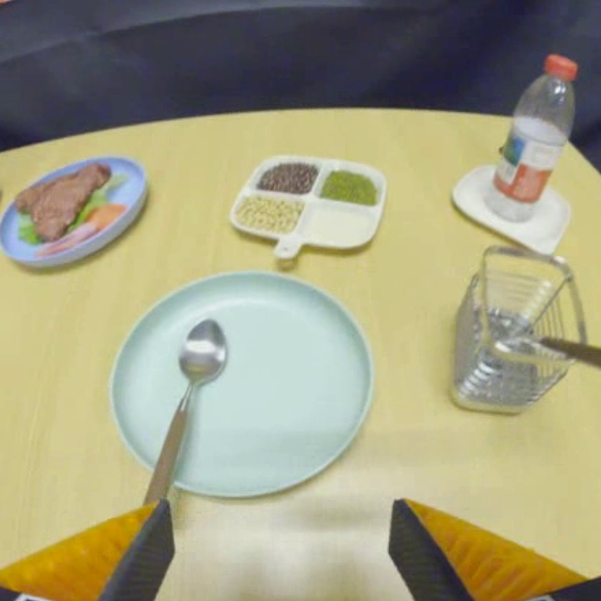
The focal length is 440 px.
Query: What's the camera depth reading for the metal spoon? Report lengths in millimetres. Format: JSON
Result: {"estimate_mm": 354}
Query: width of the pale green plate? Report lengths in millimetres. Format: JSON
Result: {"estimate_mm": 206}
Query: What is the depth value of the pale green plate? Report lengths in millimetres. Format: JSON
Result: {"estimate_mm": 339}
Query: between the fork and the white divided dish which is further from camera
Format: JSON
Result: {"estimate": "white divided dish"}
